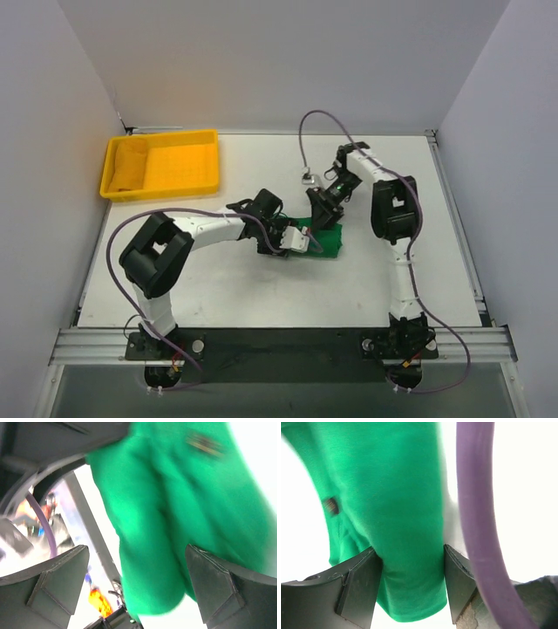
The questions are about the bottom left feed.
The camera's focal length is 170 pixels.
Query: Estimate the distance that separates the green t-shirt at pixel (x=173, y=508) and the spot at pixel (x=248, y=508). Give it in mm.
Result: 51 mm
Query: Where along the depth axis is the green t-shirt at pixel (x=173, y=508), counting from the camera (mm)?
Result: 135 mm
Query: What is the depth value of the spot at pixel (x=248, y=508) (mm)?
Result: 104 mm
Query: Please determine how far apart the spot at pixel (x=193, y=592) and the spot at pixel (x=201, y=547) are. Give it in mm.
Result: 46 mm
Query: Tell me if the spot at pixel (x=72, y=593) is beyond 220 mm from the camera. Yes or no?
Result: no
